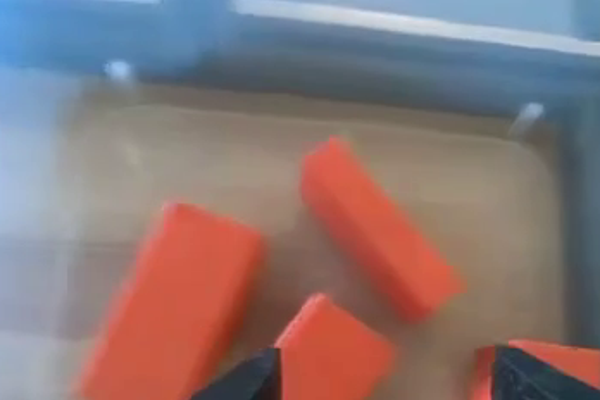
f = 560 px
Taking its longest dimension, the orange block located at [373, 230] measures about 61 mm.
